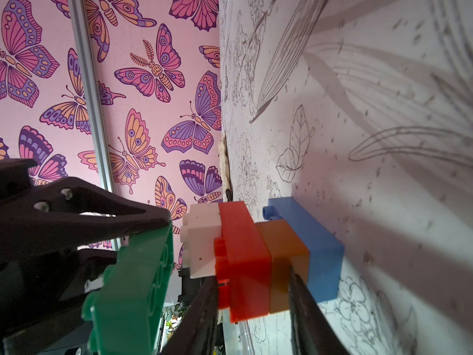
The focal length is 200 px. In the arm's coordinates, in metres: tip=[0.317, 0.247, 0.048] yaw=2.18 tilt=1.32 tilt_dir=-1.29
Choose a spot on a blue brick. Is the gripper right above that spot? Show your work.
Blue brick: at (326, 248)
Where the gripper would land: (254, 287)
Offset right in the image ≈ 0.004 m
Offset up in the image ≈ 0.016 m
Image right, in the arm's axes = (cos(yaw), sin(yaw)) = (cos(2.18), sin(2.18)) = (-0.572, 0.820)
Image up, in the arm's axes = (-sin(yaw), cos(yaw)) = (-0.820, -0.572)
Move = offset right × image right + offset up × image up = 0.004 × (-0.572, 0.820) + 0.016 × (-0.820, -0.572) = (-0.015, -0.006) m
Target = tip + move = (0.317, 0.247) + (-0.015, -0.006) = (0.302, 0.241) m
Length of the move = √((-0.015)² + (-0.006)²) = 0.016 m
Lined up (within 0.02 m)? 0.016 < 0.02, so yes
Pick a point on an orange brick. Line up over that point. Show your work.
Orange brick: at (288, 250)
Where the gripper would land: (254, 287)
Offset right in the image ≈ 0.000 m
Offset up in the image ≈ 0.016 m
Image right, in the arm's axes = (cos(yaw), sin(yaw)) = (cos(2.18), sin(2.18)) = (-0.572, 0.820)
Image up, in the arm's axes = (-sin(yaw), cos(yaw)) = (-0.820, -0.572)
Move = offset right × image right + offset up × image up = 0.000 × (-0.572, 0.820) + 0.016 × (-0.820, -0.572) = (-0.013, -0.009) m
Target = tip + move = (0.317, 0.247) + (-0.013, -0.009) = (0.304, 0.238) m
Length of the move = √((-0.013)² + (-0.009)²) = 0.016 m
Lined up already (within 0.02 m)? 0.016 < 0.02, so yes
